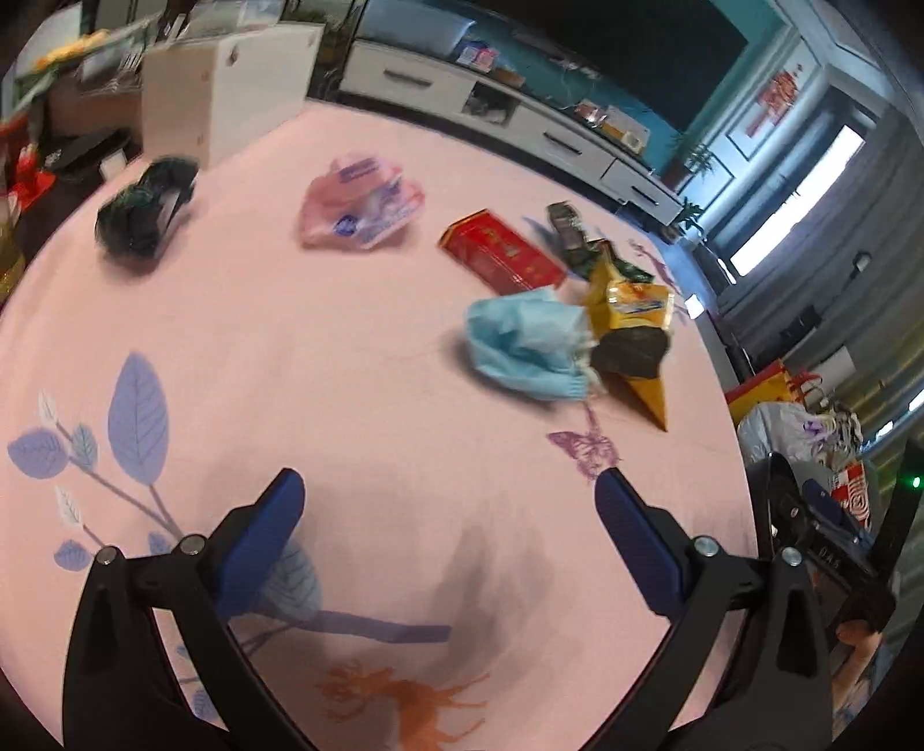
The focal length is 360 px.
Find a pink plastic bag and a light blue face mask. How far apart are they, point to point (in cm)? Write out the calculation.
Pink plastic bag: at (364, 199), depth ≈ 20.3 cm
Light blue face mask: at (531, 342), depth ≈ 18.8 cm
Offset in the image plane ≈ 13.6 cm
Depth offset = 20.3 - 18.8 = 1.5 cm
Total distance = √(offset in the image plane² + depth offset²) = √(13.6² + 1.5²) = 13.7 cm
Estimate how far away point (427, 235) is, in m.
0.264
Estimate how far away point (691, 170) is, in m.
1.670
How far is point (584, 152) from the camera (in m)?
1.530
